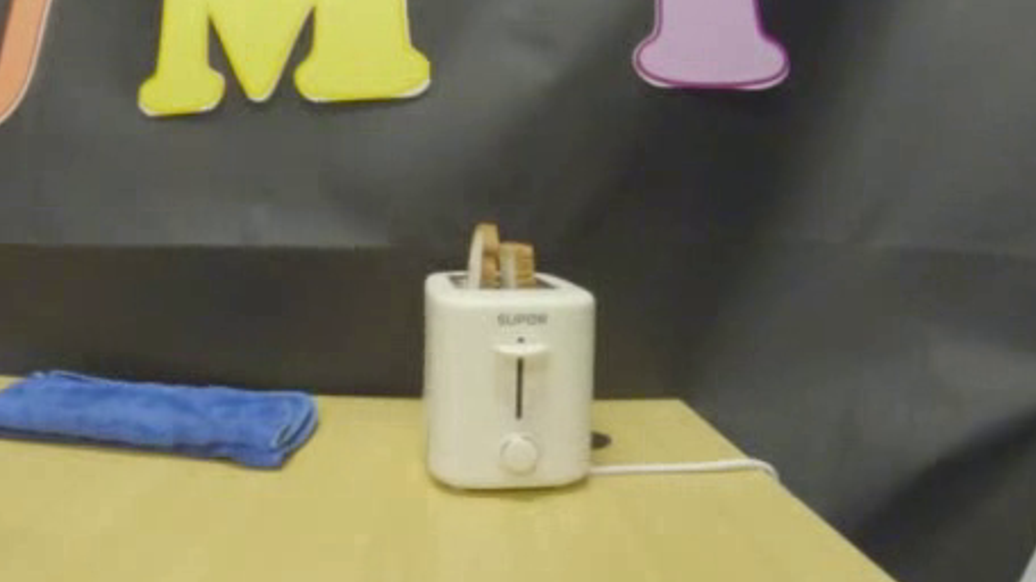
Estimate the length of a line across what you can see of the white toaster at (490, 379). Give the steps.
Physical size ≈ 12.0 cm
Edge pixels: (423, 378), (591, 382)
Size in pixels = √((591 - 423)² + (382 - 378)²) = 168 px
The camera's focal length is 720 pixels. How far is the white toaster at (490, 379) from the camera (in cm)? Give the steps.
Distance from the camera = focal length · physical size / size in pixels = 720 · 12.0 / 168 = 51.4 cm
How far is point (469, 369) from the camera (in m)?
0.501
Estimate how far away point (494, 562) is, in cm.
39.6
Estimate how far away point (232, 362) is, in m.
0.761
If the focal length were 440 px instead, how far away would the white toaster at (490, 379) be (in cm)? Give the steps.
Distance from the camera = focal length · physical size / size in pixels = 440 · 12.0 / 168 = 31.4 cm
